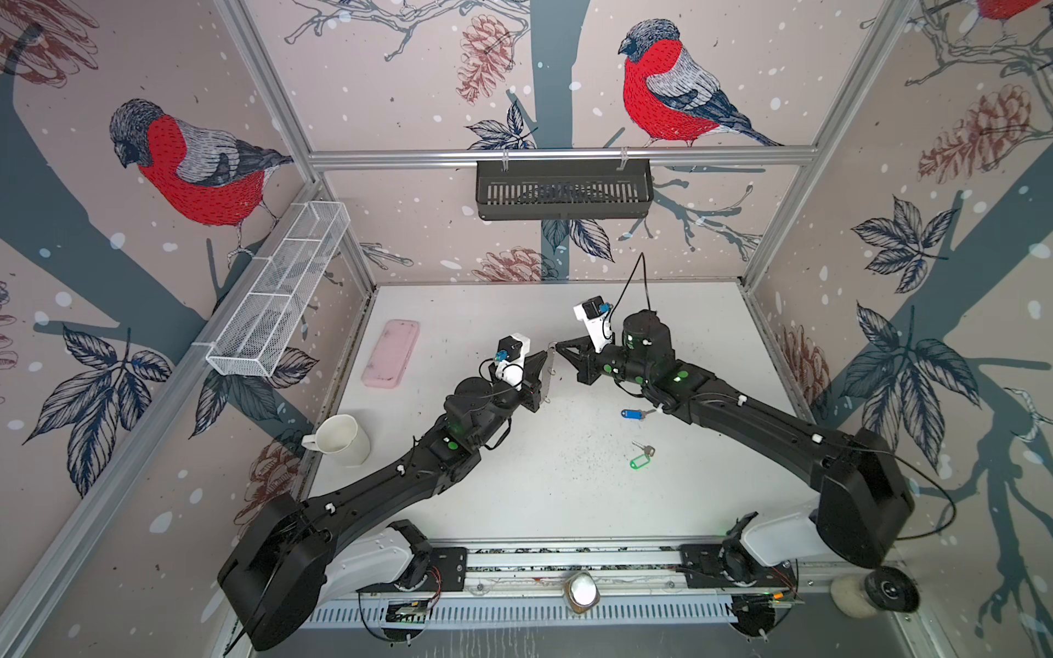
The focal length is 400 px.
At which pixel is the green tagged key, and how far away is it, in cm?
(640, 461), 88.3 cm
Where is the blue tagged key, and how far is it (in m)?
(638, 415), 0.952 m
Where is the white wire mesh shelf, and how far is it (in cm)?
(297, 257), 87.9 cm
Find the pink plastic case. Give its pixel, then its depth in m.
(386, 367), 1.030 m
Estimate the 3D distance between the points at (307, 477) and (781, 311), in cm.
129.1
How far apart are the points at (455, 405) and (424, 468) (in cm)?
9.4
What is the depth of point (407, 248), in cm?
121.2
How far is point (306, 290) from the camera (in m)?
0.811
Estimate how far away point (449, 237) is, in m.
1.178
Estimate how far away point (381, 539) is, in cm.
61.1
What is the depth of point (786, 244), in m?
1.118
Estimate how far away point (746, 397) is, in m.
0.547
